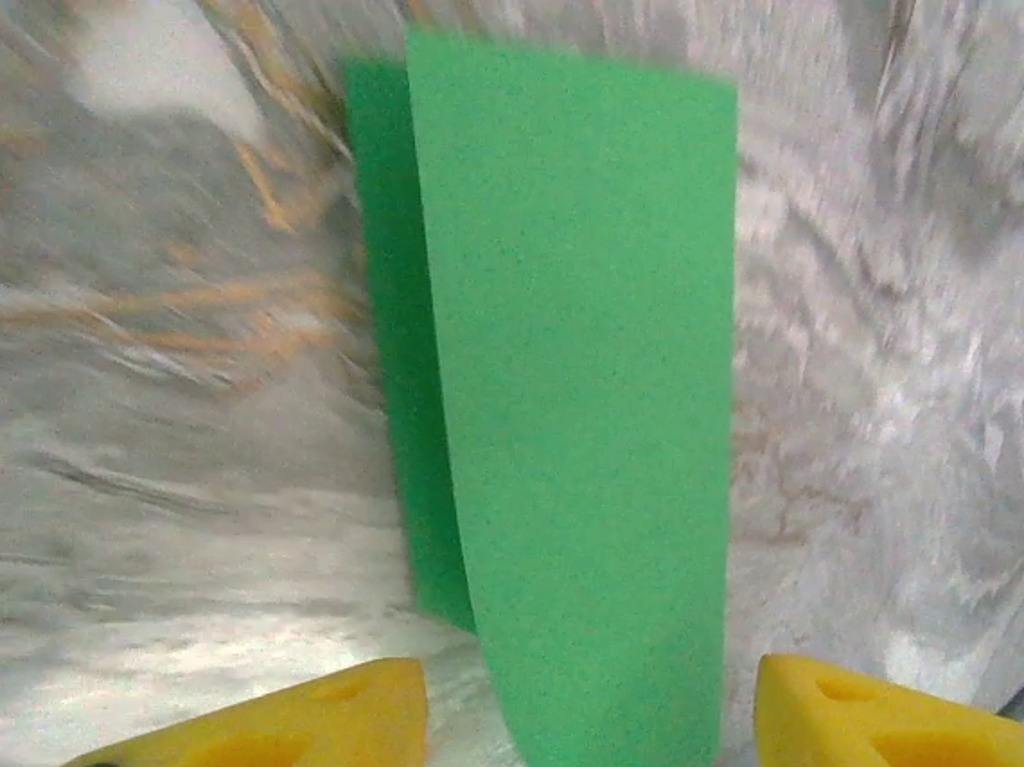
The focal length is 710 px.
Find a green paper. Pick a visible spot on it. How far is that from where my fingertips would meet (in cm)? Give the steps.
Where the fingertips would meet: at (588, 697), depth ≈ 9.3 cm
Green paper: at (379, 88), depth ≈ 10.9 cm
Ahead = object depth - fingertip depth = 10.9 - 9.3 = 1.6 cm
Right of the fingertips ≈ -3.2 cm
Down from the fingertips ≈ -8.9 cm
Straight-line distance = √(ahead² + right² + down²) = √(1.6² + (-3.2)² + (-8.9)²) = 9.6 cm
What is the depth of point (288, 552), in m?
0.116
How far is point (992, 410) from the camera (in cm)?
33.3
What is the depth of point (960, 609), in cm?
36.7
